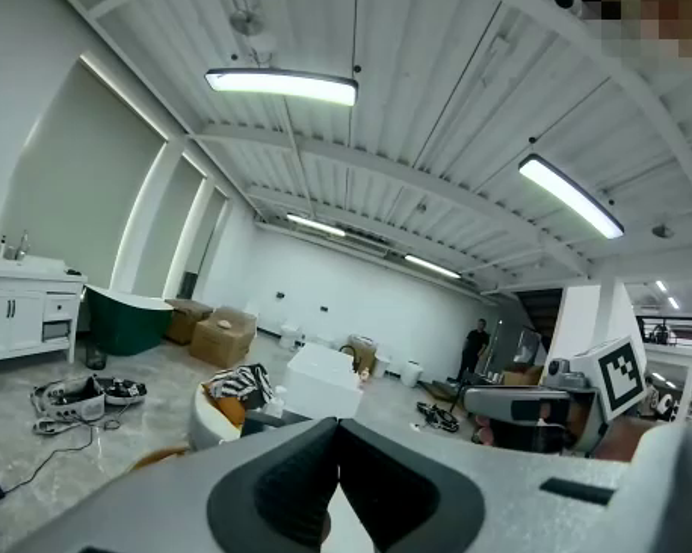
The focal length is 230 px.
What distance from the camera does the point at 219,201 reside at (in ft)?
12.830

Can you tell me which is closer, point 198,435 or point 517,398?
point 517,398

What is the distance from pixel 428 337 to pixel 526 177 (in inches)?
152.76

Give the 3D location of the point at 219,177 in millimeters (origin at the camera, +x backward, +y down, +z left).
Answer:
(-3503, -1752, 2112)

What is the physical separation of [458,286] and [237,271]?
4.927m

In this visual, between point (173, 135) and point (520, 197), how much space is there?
402.5 centimetres

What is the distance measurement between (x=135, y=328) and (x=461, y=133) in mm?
3546

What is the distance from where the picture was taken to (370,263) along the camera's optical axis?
497.3 cm

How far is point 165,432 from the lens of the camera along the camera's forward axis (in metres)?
1.068

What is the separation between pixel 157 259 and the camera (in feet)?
8.813

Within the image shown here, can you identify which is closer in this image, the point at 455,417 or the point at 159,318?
the point at 159,318

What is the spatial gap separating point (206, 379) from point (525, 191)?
12.502 ft

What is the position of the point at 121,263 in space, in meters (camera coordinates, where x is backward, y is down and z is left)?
(-2.027, -0.248, 2.634)

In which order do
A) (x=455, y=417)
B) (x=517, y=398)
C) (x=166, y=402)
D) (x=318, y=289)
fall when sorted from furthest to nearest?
(x=318, y=289)
(x=455, y=417)
(x=166, y=402)
(x=517, y=398)

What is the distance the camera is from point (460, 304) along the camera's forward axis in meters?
4.970

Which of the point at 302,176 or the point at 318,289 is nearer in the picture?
the point at 302,176

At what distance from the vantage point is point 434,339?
4.897m

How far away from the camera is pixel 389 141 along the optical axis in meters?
2.111

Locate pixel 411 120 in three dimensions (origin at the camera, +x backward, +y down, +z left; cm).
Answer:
(-175.6, -133.1, -55.7)

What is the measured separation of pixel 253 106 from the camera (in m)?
2.042

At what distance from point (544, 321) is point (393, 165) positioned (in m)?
4.196

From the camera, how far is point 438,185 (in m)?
2.326

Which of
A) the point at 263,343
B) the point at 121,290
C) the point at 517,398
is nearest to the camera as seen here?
the point at 517,398
